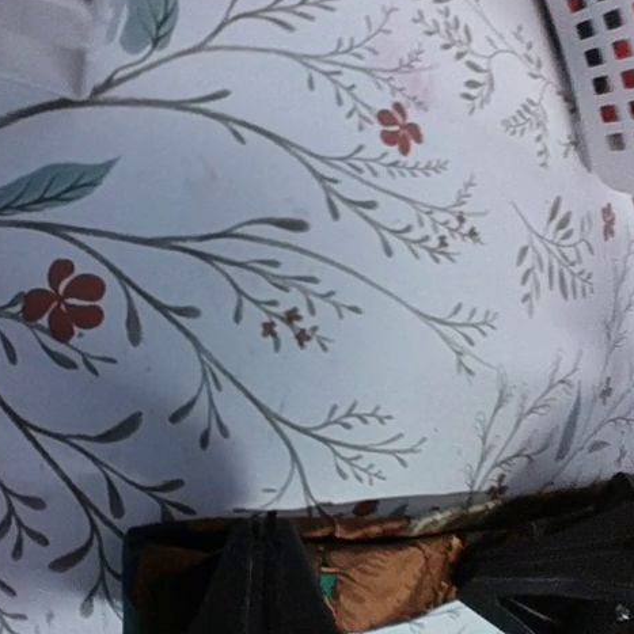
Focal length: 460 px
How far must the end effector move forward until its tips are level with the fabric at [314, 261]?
I'd say 0.036 m.
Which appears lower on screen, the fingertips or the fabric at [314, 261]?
In the photo, the fingertips appear lower than the fabric at [314, 261].
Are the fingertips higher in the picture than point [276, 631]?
Yes.
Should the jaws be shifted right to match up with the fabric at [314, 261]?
yes
